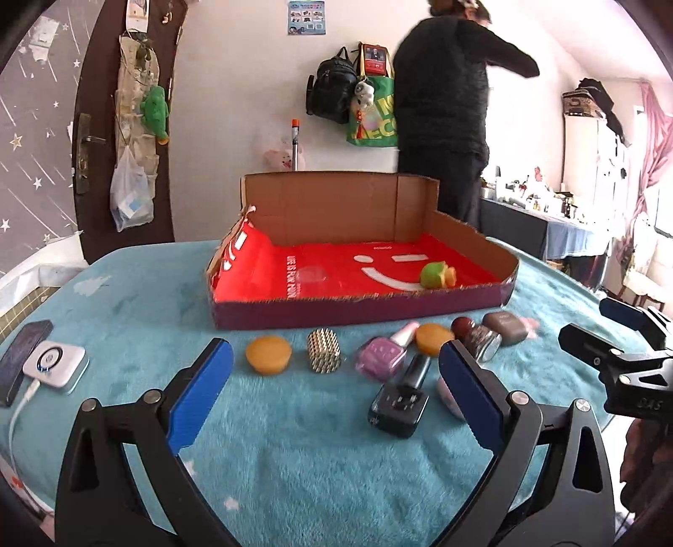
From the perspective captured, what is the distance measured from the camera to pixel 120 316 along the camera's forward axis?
9.88 inches

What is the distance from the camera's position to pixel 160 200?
115.9 centimetres

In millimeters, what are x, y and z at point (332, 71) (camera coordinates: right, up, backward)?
(-9, 934, -966)

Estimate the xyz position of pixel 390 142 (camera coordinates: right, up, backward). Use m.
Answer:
(0.305, 0.687, -1.260)

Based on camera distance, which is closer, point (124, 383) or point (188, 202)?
point (124, 383)

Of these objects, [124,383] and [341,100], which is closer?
[124,383]

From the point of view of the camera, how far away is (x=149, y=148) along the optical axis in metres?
0.892

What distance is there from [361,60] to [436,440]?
1.561 metres

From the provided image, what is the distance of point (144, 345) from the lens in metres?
0.214

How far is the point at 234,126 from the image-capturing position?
1205 millimetres

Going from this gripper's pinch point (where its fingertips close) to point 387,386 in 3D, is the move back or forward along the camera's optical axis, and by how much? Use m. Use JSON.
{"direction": "forward", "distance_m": 0.044}

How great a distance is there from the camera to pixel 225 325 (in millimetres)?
248

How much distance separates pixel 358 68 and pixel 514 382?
4.955 ft

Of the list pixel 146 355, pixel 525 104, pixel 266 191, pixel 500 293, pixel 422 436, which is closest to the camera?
pixel 422 436

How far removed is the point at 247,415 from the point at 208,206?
1.455m

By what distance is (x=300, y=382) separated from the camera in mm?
200

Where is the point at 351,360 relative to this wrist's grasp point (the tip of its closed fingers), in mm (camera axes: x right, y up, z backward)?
(16, -48, -96)

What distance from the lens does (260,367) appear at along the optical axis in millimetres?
196

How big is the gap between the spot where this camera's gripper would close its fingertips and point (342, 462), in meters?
0.089

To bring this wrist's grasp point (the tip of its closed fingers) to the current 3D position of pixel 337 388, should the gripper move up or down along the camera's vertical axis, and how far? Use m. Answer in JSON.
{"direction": "down", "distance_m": 0.061}

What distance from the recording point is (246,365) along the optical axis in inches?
8.38

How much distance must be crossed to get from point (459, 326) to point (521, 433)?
8.50 inches

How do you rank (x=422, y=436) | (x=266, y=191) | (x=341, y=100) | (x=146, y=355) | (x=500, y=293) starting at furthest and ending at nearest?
(x=341, y=100), (x=266, y=191), (x=500, y=293), (x=146, y=355), (x=422, y=436)

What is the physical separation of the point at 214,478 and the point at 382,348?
0.169m

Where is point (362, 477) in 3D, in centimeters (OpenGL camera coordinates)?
(1.8, -12.8, -12.2)

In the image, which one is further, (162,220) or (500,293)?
(162,220)

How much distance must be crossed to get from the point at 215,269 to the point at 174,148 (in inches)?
55.35
